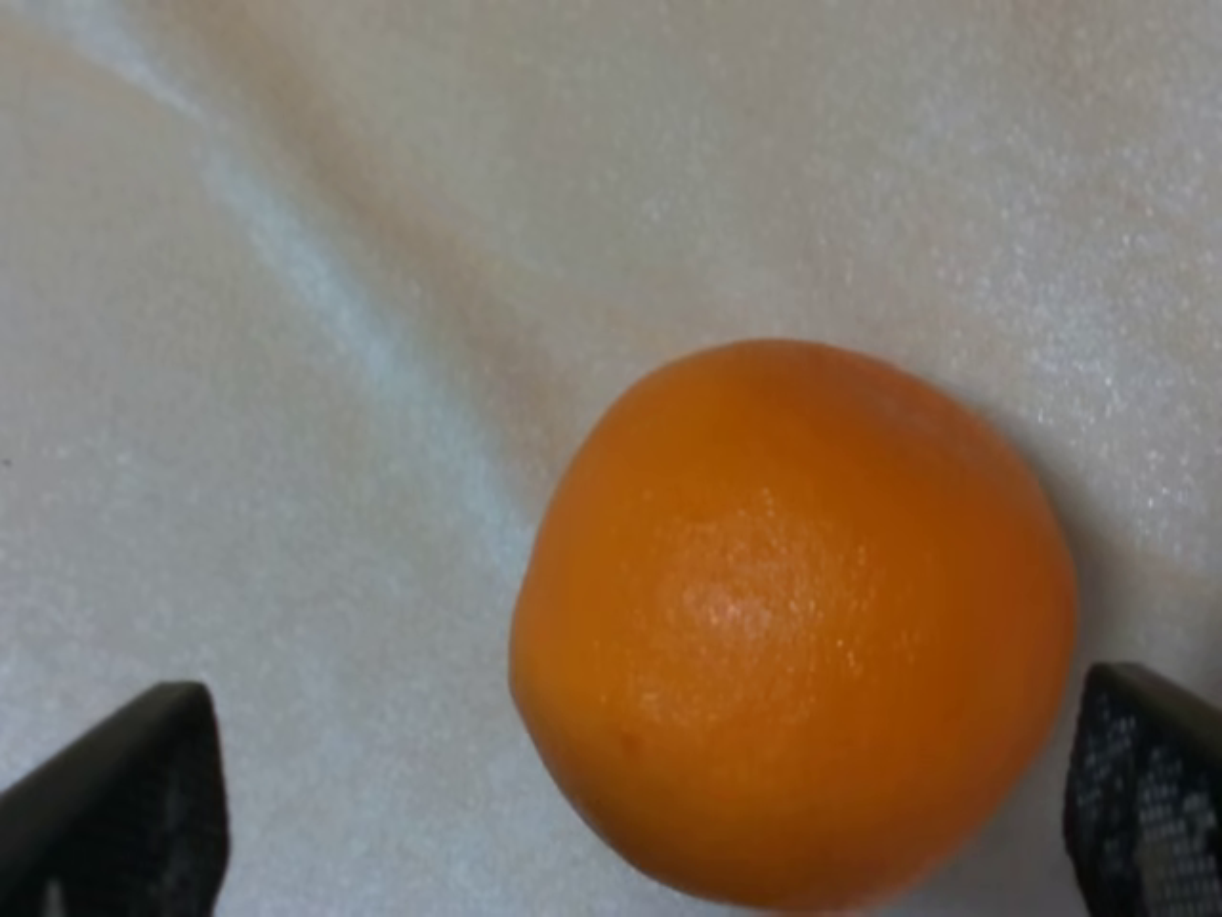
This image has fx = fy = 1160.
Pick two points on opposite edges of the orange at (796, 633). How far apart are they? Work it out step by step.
True size ≈ 7.1 cm
Edge pixels: (548, 509), (1035, 753)
Apparent size = √((1035 - 548)² + (753 - 509)²) = 545 px
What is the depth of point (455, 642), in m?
0.215
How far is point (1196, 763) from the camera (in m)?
0.098
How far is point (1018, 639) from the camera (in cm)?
14.5
